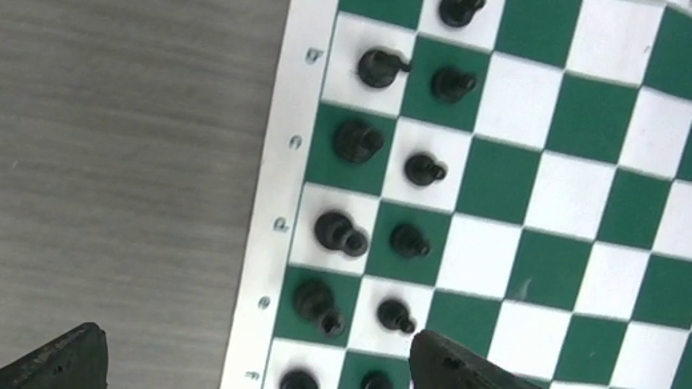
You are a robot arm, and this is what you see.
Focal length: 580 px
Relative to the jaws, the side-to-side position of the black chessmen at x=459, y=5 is 8.6 centimetres right.
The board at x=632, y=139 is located 23.4 centimetres from the end effector's fingertips.
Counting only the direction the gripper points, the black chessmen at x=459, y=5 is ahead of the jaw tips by 16.1 centimetres.
